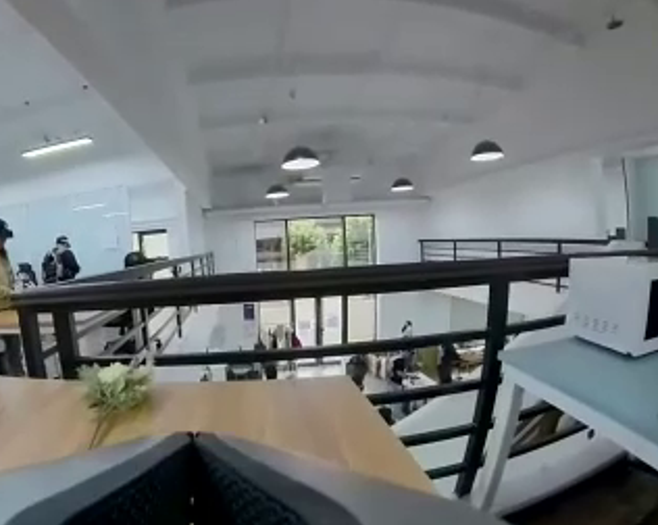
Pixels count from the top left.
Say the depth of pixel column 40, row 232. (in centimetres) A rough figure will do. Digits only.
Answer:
394
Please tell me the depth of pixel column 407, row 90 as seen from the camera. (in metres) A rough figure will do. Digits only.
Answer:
5.57
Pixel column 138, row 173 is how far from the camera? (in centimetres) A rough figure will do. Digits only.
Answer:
483
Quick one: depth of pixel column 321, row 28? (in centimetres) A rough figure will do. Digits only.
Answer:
368
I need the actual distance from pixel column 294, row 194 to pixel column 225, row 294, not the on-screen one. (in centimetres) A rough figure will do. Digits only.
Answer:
662
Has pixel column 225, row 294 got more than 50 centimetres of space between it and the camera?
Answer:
yes
